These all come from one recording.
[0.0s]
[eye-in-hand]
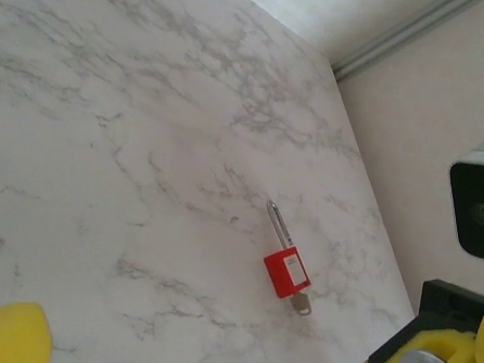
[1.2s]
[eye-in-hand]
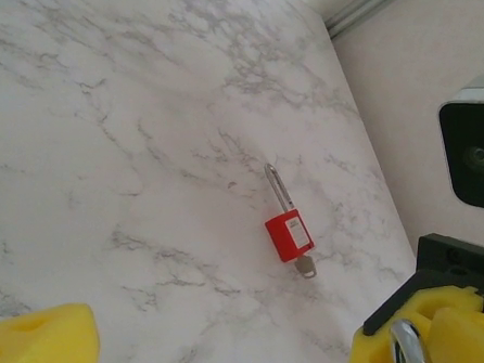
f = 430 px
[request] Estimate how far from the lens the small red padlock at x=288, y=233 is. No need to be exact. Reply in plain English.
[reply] Looking through the camera, the small red padlock at x=288, y=233 is about 420 millimeters away.
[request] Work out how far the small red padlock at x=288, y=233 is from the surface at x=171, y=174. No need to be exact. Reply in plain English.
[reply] Straight-line distance, the small red padlock at x=288, y=233 to the surface at x=171, y=174: 132 millimeters.
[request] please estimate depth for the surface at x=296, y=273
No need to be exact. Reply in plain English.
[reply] The distance from the camera to the surface at x=296, y=273 comes out to 435 millimeters.
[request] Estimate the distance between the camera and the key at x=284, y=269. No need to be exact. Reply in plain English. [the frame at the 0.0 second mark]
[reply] By my estimate, the key at x=284, y=269 is 429 millimeters from the camera.
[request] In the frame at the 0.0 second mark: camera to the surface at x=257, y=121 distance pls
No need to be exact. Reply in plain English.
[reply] The distance from the camera to the surface at x=257, y=121 comes out to 550 millimeters.
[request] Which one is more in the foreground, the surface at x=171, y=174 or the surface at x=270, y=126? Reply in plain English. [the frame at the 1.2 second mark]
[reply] Looking at the surface at x=171, y=174 and the surface at x=270, y=126, the camera sits closer to the surface at x=171, y=174.
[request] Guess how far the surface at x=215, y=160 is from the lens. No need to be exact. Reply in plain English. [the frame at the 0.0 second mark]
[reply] The surface at x=215, y=160 appears at a camera distance of 447 millimeters.
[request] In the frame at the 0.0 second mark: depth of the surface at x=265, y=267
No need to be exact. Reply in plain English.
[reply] The camera is separated from the surface at x=265, y=267 by 437 millimeters.
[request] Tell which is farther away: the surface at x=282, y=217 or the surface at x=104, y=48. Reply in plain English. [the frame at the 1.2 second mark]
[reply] Out of the surface at x=282, y=217 and the surface at x=104, y=48, the one further from the camera is the surface at x=282, y=217.
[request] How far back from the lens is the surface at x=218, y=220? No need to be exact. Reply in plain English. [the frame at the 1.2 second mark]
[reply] The surface at x=218, y=220 lies at roughly 383 millimeters from the camera.
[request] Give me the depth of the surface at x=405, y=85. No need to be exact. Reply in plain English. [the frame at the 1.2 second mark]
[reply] The picture puts the surface at x=405, y=85 at a depth of 787 millimeters.
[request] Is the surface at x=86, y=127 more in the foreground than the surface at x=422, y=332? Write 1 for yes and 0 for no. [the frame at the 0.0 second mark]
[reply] 0
